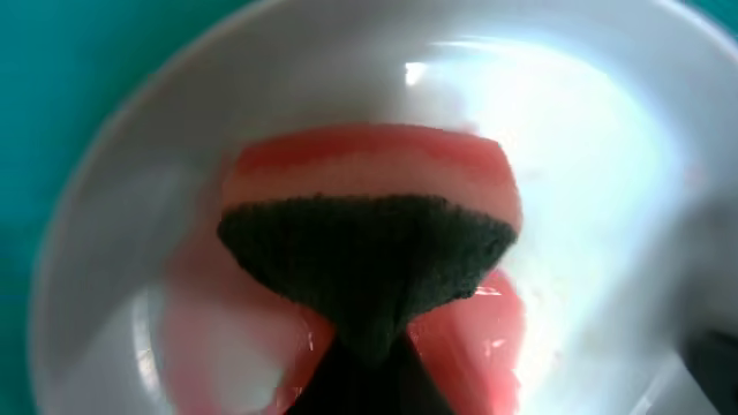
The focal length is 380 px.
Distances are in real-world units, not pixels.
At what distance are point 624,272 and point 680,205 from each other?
0.080 feet

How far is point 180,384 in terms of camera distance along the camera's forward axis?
0.105 metres

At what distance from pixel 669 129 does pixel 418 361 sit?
0.092 m

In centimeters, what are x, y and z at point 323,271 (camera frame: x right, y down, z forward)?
(-0.9, 1.2, 7.2)

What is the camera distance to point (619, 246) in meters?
0.108

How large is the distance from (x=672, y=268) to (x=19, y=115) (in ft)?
0.582

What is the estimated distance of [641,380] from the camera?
12.3cm

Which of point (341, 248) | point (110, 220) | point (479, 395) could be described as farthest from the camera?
point (479, 395)

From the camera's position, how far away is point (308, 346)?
0.104 metres

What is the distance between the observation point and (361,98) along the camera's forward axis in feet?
0.297

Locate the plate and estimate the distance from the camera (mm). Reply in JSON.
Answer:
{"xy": [600, 150], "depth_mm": 100}

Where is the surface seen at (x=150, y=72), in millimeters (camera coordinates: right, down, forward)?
(-50, -31, 84)

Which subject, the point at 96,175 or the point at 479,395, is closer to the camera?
the point at 96,175

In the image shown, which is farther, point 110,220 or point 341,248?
point 110,220

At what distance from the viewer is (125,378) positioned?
0.331 ft

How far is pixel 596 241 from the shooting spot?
0.107 metres

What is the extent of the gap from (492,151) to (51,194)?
0.109 m

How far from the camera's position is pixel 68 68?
0.082 meters
